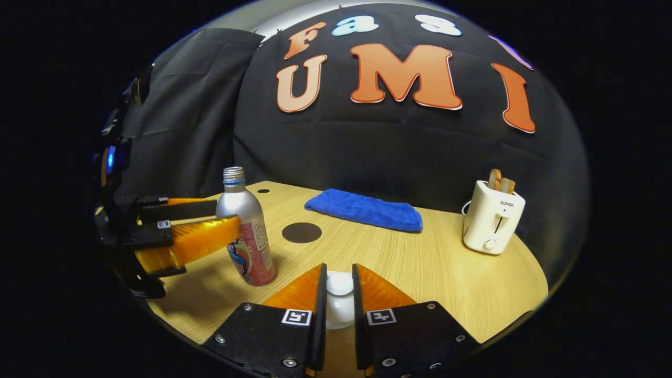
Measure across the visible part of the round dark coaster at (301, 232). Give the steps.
Physical size ~ 9.3 cm
Edge pixels: (282, 232), (322, 232)
Size in the image = 322 - 282 = 40 px
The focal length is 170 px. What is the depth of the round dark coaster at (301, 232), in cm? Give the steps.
Distance = focal length * physical size / size in the image = 170 * 9.3 / 40 = 39.5 cm
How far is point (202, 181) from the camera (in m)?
0.628
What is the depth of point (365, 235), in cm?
37.4
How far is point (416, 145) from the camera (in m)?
0.447
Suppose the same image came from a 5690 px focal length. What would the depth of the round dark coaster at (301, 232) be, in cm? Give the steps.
Distance = focal length * physical size / size in the image = 5690 * 9.3 / 40 = 1322.9 cm
